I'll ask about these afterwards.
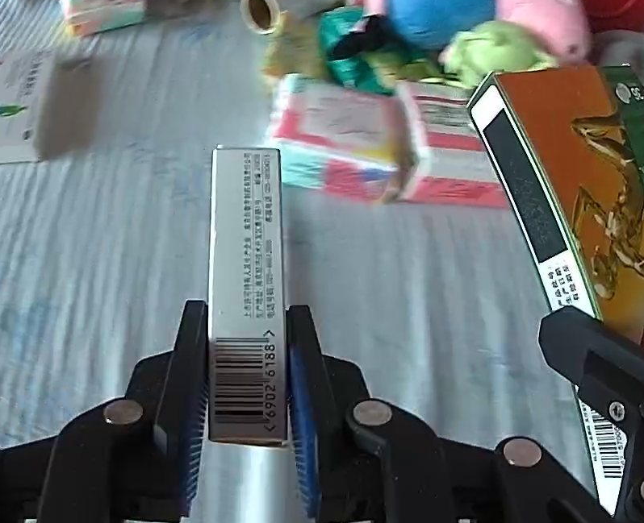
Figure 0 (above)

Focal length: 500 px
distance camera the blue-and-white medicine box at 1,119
~31.6 cm
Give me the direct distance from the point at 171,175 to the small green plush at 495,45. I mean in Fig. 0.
~24.6 cm
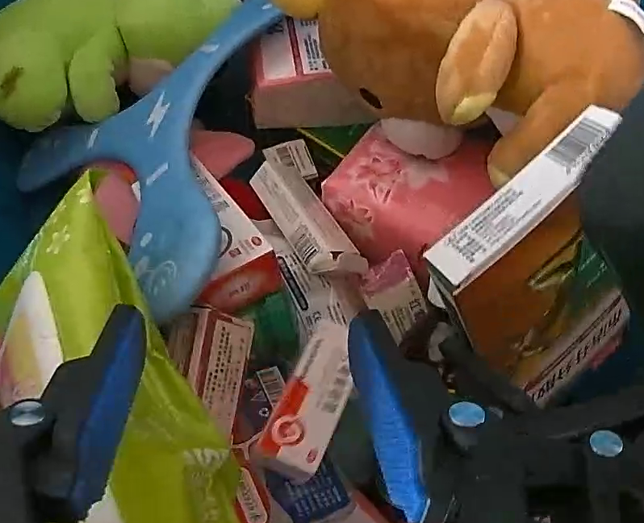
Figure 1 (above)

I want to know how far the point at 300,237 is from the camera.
~24.7 cm
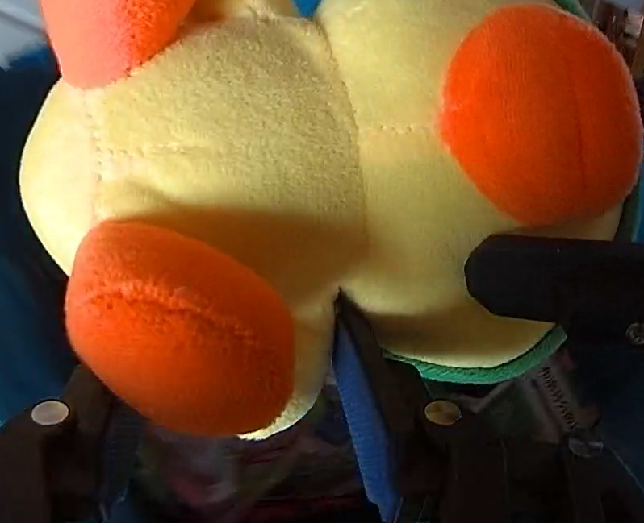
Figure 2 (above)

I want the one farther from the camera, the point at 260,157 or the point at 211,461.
the point at 211,461
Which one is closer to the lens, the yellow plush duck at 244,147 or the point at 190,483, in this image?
the yellow plush duck at 244,147
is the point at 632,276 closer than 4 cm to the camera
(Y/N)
N
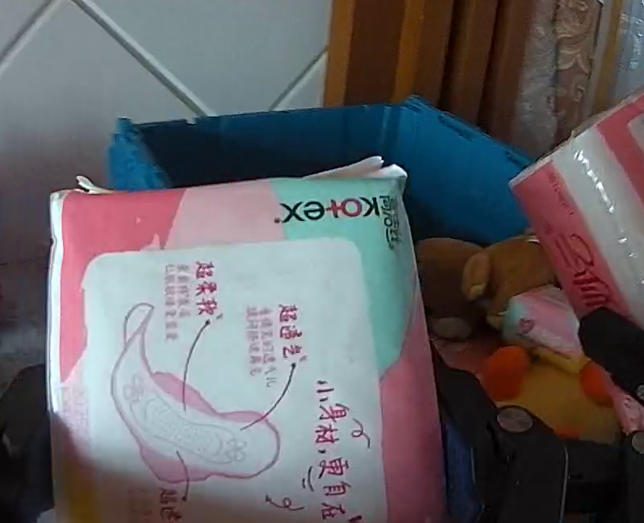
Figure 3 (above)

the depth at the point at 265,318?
~8.6 cm
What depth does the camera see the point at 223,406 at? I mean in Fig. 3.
~8.3 cm
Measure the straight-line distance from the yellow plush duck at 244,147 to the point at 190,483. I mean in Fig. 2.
~22.8 cm
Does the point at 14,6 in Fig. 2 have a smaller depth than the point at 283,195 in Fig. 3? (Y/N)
N
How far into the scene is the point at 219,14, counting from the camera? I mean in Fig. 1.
~29.2 cm
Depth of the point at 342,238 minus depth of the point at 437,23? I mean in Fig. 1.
~6.1 cm
